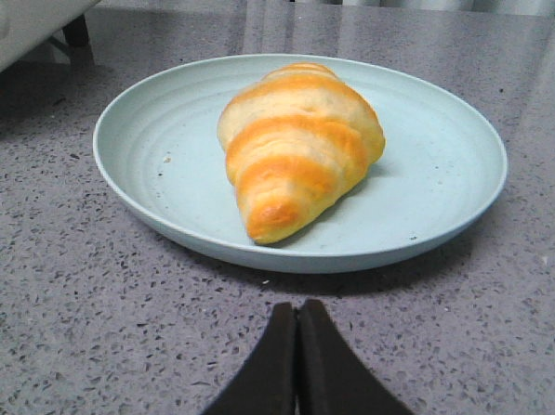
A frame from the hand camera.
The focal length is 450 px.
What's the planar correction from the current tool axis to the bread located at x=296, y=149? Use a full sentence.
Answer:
To point right at the bread located at x=296, y=149, I need to shift 0.2 centimetres to the left and 2.8 centimetres up.
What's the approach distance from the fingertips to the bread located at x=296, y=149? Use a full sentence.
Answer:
The forward distance from the fingertips along the approach axis to the bread located at x=296, y=149 is 9.4 centimetres.
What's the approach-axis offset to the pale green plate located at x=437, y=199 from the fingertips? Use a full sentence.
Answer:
Along the gripper's pointing direction, the pale green plate located at x=437, y=199 lies ahead of the fingertips by 11.8 centimetres.
